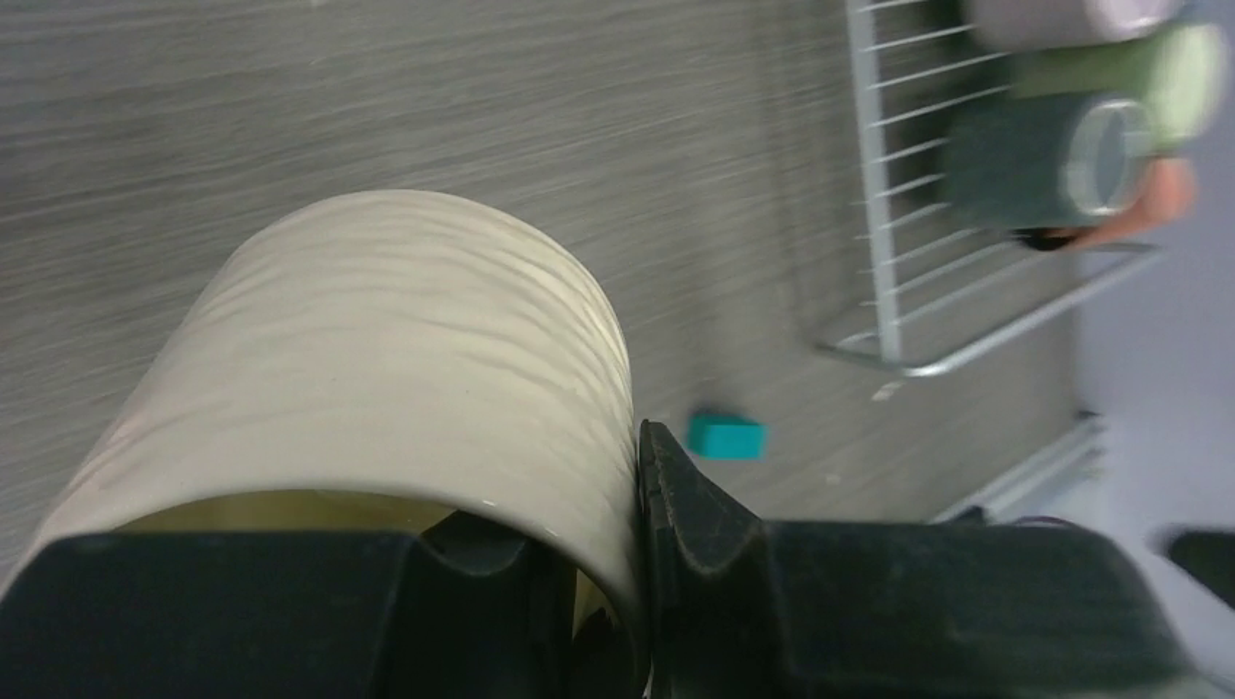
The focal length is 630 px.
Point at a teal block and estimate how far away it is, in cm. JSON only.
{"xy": [723, 436], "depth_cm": 43.2}
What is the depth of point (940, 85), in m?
0.489
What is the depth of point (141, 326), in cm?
29.1
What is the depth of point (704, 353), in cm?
44.0
